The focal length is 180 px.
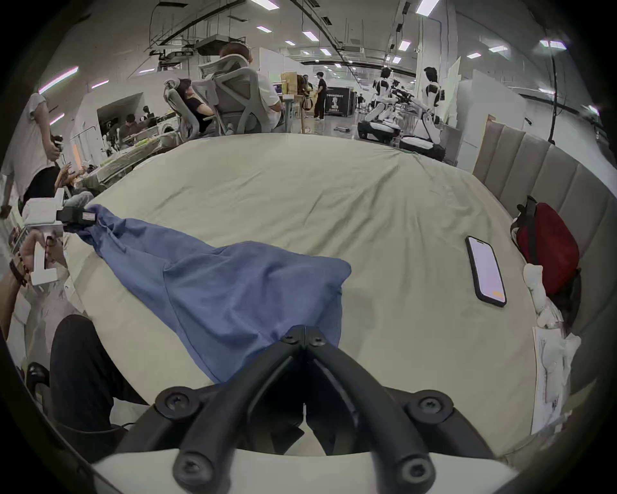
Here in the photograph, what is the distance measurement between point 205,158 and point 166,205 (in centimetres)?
39.5

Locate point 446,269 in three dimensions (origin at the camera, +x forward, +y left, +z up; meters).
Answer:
(0.246, -0.229, -0.036)

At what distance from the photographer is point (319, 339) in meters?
0.090

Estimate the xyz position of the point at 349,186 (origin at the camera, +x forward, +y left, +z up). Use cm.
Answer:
(42.3, -9.8, 14.8)

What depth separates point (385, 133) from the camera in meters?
2.780

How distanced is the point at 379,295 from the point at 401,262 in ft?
0.241

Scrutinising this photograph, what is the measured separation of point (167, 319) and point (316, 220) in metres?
0.276

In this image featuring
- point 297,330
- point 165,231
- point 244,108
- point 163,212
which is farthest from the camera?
point 244,108

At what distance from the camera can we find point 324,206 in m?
0.352

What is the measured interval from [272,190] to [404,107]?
363.8cm

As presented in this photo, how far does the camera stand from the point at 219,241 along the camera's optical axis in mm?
279

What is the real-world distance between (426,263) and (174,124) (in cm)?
311.4

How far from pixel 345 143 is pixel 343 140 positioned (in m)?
0.068

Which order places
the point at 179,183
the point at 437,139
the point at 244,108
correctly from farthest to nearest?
the point at 437,139 > the point at 244,108 > the point at 179,183

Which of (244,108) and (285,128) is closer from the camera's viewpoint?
(244,108)

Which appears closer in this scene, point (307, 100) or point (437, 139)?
point (307, 100)

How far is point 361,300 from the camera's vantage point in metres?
0.214

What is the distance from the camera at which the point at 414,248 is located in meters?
0.278

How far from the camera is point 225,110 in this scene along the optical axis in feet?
3.001

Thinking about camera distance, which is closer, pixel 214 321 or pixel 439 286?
pixel 214 321

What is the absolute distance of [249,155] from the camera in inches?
24.03

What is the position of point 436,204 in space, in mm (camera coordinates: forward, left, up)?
(390, -331, 110)

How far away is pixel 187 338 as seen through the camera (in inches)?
6.21
